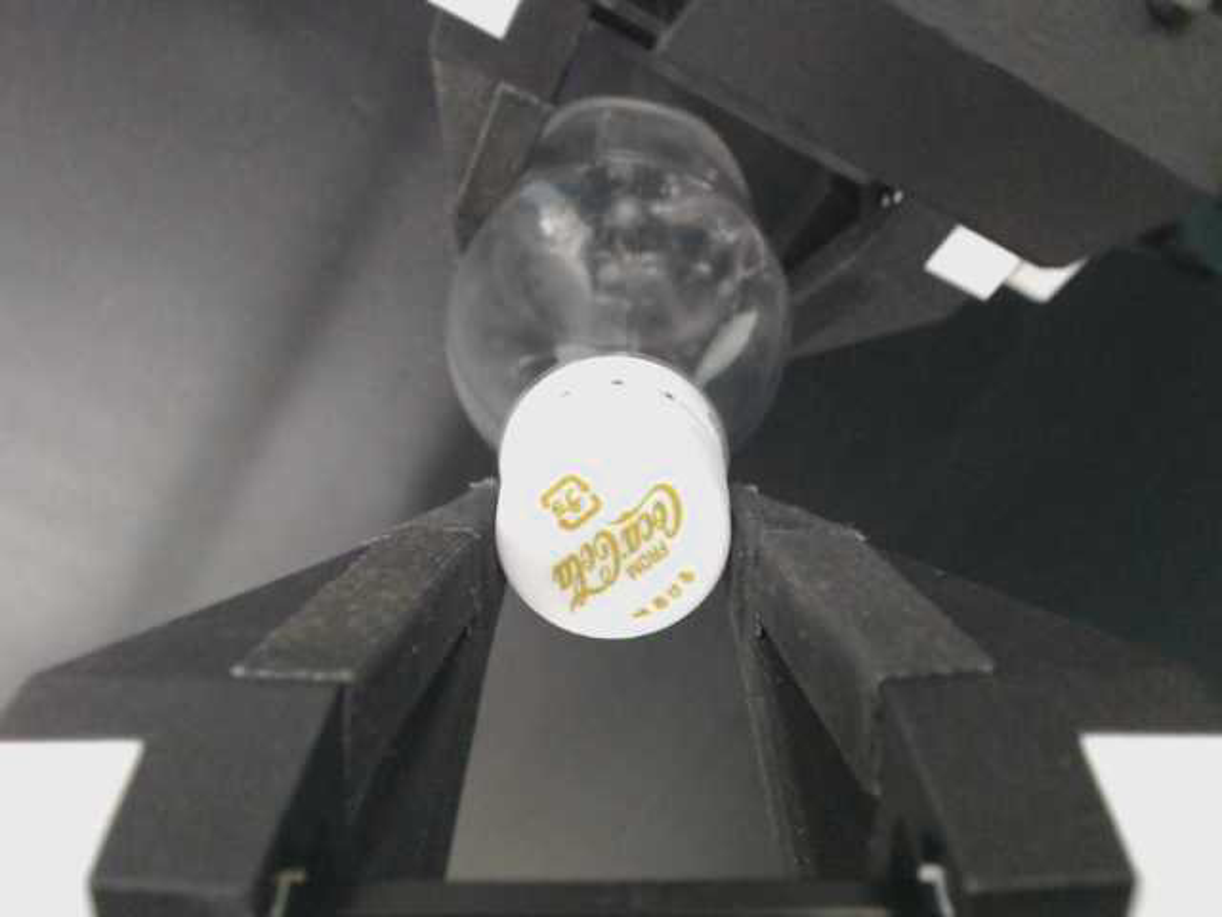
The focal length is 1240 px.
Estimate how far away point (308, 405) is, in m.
0.356
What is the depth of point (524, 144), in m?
0.234
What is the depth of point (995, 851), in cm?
7.7
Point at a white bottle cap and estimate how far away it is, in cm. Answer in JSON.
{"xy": [611, 522], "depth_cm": 15.0}
